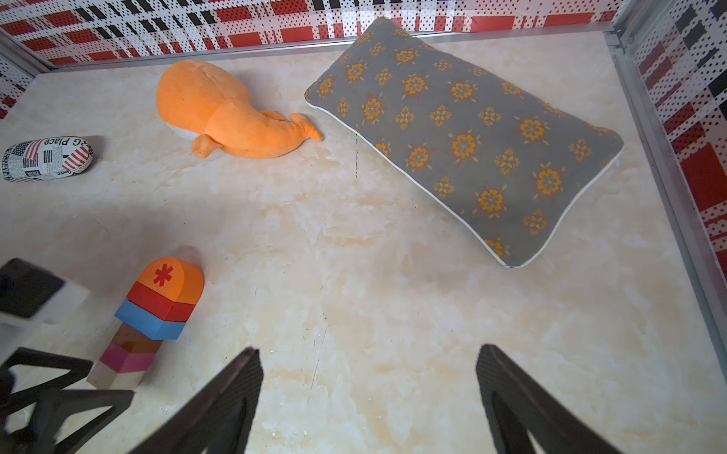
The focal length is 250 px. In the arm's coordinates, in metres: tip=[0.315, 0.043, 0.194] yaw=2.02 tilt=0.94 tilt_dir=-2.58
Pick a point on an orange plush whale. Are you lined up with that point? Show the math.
Orange plush whale: at (203, 100)
Where the gripper would land if it went straight down: (392, 365)
Offset right in the image ≈ -0.232 m
Offset up in the image ≈ 0.283 m
Image right, in the arm's axes = (cos(yaw), sin(yaw)) = (cos(2.02), sin(2.02)) = (-0.434, 0.901)
Image up, in the arm's axes = (-sin(yaw), cos(yaw)) = (-0.901, -0.434)
Move = offset right * image right + offset up * image up = -0.232 * (-0.434, 0.901) + 0.283 * (-0.901, -0.434) = (-0.154, -0.332) m
Goal = tip + move = (0.315, 0.043) + (-0.154, -0.332) = (0.161, -0.289) m
Distance to move = sqrt((-0.154)^2 + (-0.332)^2) = 0.366 m
Lined up (within 0.02 m)? 0.366 >= 0.02, so no
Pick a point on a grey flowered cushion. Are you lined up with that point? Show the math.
Grey flowered cushion: at (506, 158)
Where the gripper would land if it went straight down: (392, 365)
Offset right in the image ≈ 0.125 m
Offset up in the image ≈ 0.176 m
Image right, in the arm's axes = (cos(yaw), sin(yaw)) = (cos(2.02), sin(2.02)) = (-0.434, 0.901)
Image up, in the arm's axes = (-sin(yaw), cos(yaw)) = (-0.901, -0.434)
Move = offset right * image right + offset up * image up = 0.125 * (-0.434, 0.901) + 0.176 * (-0.901, -0.434) = (-0.213, 0.036) m
Goal = tip + move = (0.315, 0.043) + (-0.213, 0.036) = (0.102, 0.079) m
Distance to move = sqrt((-0.213)^2 + 0.036^2) = 0.216 m
Lined up (within 0.02 m)? 0.216 >= 0.02, so no
